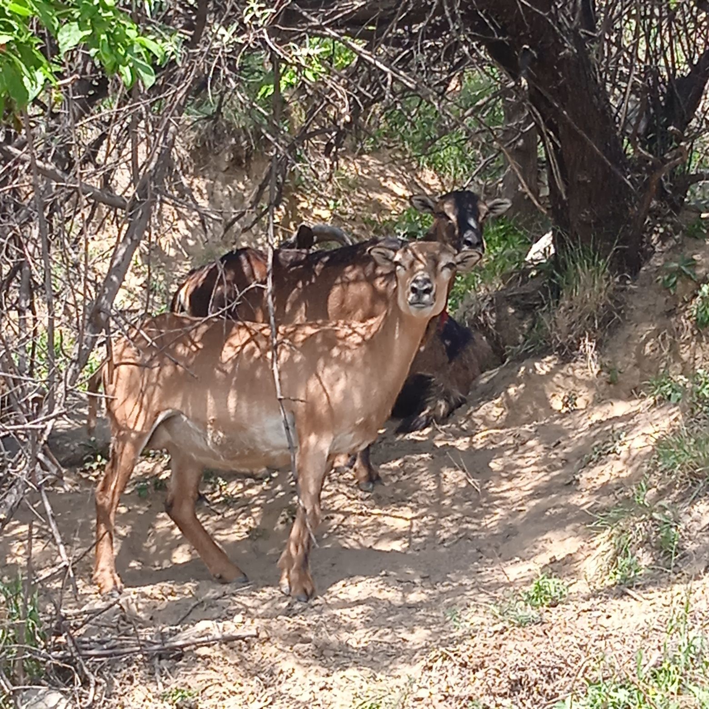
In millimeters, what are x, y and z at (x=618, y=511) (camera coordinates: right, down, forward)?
(1483, 880, 6285)

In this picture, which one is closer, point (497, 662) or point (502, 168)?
point (497, 662)

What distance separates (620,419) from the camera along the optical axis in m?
7.57

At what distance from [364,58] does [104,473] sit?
295cm

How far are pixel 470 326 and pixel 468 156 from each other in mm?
4527

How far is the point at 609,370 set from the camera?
830cm

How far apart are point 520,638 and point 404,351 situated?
2184 millimetres

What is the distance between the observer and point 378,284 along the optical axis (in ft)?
28.2

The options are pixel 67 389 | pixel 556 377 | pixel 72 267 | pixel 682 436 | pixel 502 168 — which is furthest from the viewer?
pixel 502 168

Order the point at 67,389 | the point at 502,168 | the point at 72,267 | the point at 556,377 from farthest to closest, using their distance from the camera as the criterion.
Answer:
1. the point at 502,168
2. the point at 556,377
3. the point at 72,267
4. the point at 67,389

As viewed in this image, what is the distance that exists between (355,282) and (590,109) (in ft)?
7.13

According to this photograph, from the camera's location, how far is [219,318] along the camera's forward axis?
7055mm

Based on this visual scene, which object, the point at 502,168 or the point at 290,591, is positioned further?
the point at 502,168

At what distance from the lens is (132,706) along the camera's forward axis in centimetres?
516

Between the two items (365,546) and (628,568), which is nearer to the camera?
(628,568)

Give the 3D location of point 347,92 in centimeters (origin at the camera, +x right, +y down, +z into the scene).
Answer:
(-4, -139, 596)

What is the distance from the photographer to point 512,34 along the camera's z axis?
25.1 feet

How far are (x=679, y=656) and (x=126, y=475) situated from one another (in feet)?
11.4

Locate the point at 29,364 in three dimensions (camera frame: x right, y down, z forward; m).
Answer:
(-1.68, 0.05, 5.80)

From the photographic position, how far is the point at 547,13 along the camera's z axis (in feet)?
24.6

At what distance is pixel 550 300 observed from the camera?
8961mm

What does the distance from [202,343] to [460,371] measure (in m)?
2.85

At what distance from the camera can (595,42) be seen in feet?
28.0
